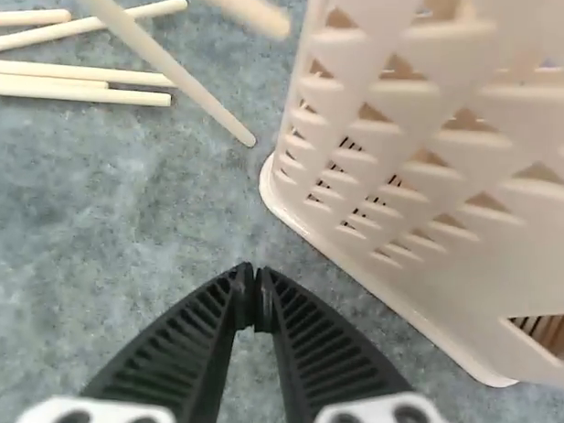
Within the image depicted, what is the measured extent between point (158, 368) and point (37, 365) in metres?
0.09

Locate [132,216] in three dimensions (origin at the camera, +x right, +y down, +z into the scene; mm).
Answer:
(-63, 2, 173)

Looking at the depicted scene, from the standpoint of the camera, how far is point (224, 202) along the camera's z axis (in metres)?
0.18

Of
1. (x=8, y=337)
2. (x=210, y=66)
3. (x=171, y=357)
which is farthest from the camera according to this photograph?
(x=210, y=66)

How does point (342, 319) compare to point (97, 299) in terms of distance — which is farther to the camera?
point (97, 299)

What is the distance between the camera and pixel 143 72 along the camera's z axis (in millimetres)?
189

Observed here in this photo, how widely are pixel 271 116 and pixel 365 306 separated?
9.5 centimetres

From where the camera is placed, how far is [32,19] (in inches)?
7.47

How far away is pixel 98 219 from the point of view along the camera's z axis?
0.17 metres

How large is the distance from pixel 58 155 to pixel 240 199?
0.262ft

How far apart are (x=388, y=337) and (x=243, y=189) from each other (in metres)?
0.09

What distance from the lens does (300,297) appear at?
4.54 inches

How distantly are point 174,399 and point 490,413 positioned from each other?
0.14m

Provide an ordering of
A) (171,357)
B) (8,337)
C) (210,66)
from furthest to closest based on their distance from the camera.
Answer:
(210,66) > (8,337) > (171,357)

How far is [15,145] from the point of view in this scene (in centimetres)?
17.5

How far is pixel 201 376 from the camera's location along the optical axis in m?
0.09

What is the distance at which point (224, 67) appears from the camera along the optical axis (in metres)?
0.20

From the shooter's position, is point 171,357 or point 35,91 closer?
point 171,357

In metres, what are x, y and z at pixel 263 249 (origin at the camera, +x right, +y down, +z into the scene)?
(-0.008, 0.016, 0.176)

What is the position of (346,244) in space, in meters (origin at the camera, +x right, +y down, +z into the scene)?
(0.025, 0.013, 0.162)

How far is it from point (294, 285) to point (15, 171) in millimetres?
131

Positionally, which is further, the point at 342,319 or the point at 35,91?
the point at 35,91

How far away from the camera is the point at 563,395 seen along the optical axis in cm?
17.5
